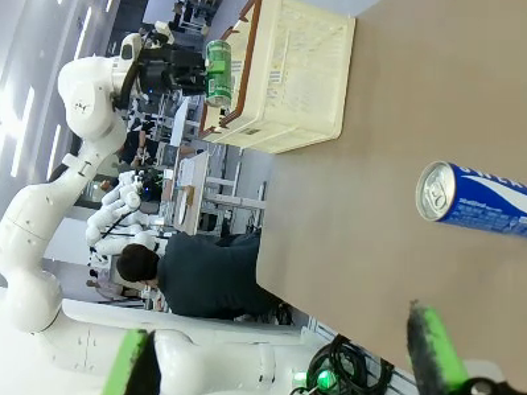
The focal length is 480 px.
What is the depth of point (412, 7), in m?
0.712
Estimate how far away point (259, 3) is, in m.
0.830
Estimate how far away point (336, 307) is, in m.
0.800
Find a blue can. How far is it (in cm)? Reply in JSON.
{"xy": [485, 200], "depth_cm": 38.8}
